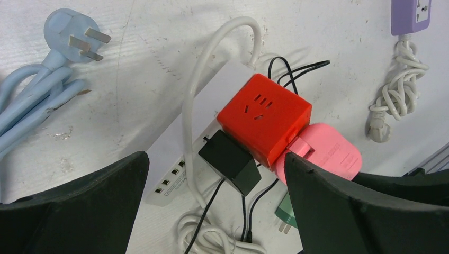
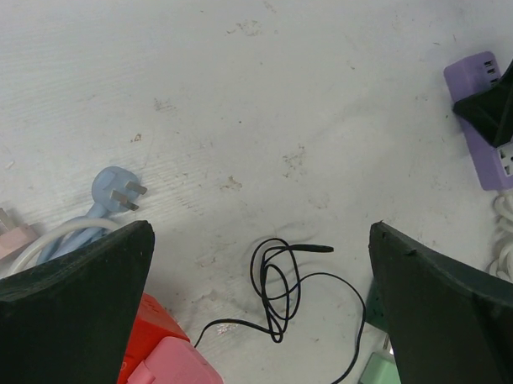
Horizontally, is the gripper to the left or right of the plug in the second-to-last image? left
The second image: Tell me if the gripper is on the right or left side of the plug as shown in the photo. right
